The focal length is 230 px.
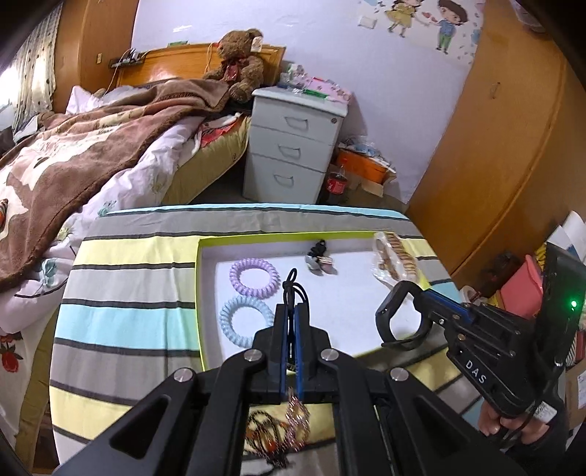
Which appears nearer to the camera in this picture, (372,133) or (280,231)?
(280,231)

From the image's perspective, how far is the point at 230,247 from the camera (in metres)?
0.252

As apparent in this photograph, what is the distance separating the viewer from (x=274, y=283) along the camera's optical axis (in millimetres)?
244

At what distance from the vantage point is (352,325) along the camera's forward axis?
235 millimetres

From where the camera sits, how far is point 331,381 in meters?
0.065

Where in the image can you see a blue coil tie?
(243, 320)

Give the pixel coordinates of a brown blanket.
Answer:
[73, 161]

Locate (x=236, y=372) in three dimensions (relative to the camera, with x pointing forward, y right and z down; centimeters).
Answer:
(6.3, -1.7, 3.8)

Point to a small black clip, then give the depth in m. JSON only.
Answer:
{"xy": [318, 256], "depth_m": 0.272}

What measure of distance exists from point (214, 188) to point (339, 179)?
0.662 metres

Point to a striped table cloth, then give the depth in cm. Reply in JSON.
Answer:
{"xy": [128, 318], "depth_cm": 18.1}

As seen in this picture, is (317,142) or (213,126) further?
(317,142)

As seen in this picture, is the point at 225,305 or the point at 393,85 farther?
the point at 393,85

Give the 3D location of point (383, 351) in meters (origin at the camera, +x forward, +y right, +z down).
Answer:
(0.219, 0.104, 0.111)

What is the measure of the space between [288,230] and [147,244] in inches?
7.68

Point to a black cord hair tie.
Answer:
[293,283]

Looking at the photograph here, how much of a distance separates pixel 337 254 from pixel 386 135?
1.232 metres

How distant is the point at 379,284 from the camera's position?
284 mm

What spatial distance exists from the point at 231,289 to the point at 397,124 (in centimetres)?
137.5

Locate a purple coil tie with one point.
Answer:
[253, 276]

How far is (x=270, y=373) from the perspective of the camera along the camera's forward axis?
0.225 ft

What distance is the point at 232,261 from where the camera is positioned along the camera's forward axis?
0.258 meters

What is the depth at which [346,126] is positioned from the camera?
3.869 feet
